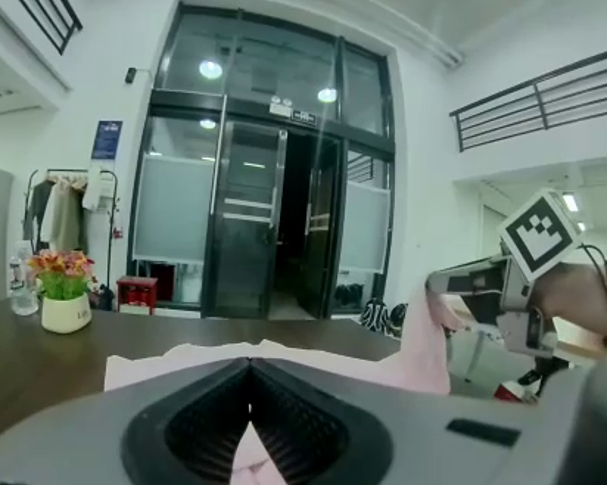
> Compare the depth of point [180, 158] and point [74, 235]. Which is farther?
Point [180, 158]
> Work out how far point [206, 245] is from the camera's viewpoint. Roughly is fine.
2.3 m
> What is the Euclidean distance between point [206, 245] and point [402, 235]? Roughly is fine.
2.6 m
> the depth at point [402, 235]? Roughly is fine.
3.2 m
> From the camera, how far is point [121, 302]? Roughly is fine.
1.5 m
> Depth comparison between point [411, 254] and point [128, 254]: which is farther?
Point [411, 254]
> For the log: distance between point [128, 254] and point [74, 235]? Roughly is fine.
0.7 m
